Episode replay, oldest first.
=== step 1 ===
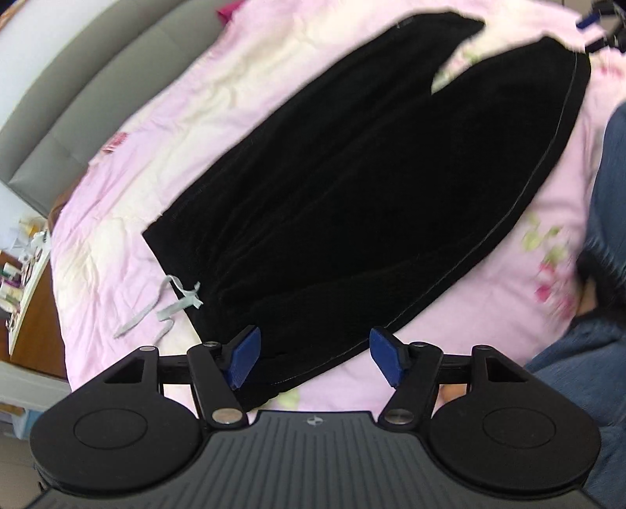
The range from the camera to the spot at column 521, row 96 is 32.3 centimetres.
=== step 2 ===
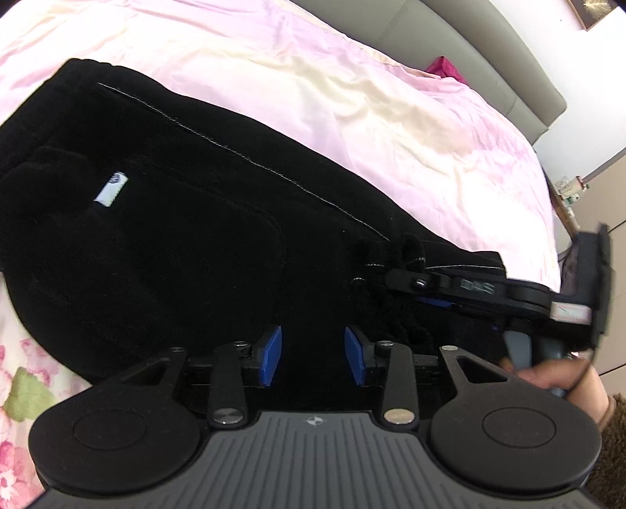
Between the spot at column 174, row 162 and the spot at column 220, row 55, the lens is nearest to the spot at column 174, row 162.
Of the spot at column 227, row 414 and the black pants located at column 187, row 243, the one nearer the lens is the spot at column 227, row 414.
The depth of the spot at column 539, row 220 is 72.4 centimetres.
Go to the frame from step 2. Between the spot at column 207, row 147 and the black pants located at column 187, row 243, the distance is 8.6 centimetres.
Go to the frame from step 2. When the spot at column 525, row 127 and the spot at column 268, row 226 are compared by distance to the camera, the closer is the spot at column 268, row 226.
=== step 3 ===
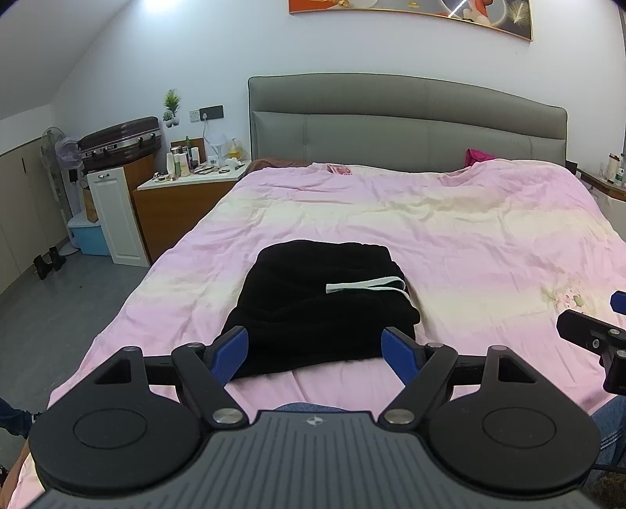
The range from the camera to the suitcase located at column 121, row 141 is 135.0 centimetres.
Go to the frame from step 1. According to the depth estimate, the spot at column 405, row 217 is 31.7 centimetres from the camera.
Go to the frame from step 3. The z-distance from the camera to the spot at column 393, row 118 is 133.5 centimetres.
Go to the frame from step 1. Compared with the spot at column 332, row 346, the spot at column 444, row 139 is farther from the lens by 4.7 centimetres.
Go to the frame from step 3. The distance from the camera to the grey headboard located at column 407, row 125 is 132.2 centimetres.
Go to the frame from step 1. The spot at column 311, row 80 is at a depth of 49.9 centimetres.
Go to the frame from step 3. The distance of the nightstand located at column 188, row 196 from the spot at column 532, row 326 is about 156.2 centimetres.
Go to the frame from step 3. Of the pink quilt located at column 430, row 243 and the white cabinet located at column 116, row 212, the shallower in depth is the pink quilt.
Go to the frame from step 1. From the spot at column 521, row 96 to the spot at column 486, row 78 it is 7.3 centimetres.
